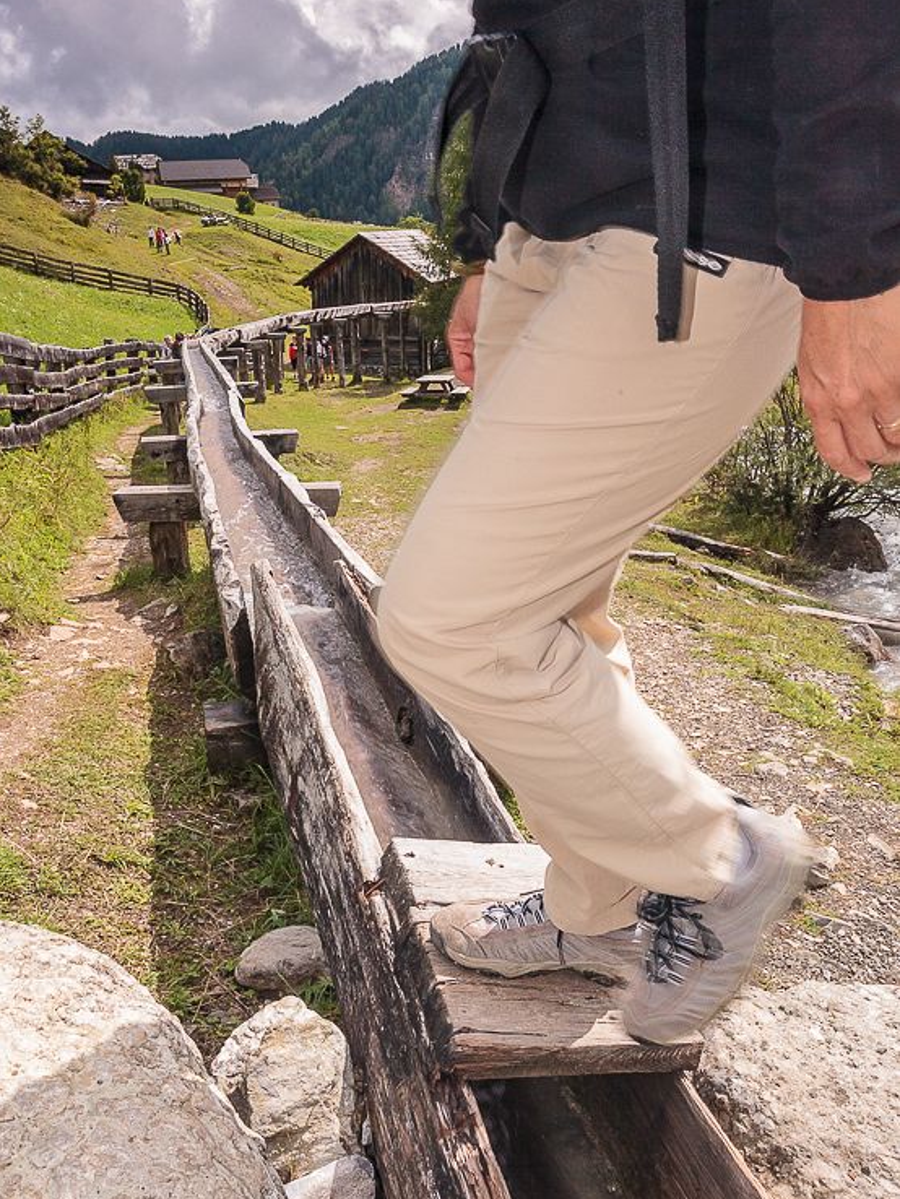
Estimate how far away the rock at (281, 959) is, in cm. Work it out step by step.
Edges: (234, 969), (328, 969)
True span ≈ 29.7 cm
Span in the image = 328 - 234 = 94 px
Focal length ≈ 830 px
Distance = focal length * true span / span in the image = 830 * 29.7 / 94 = 262.2 cm
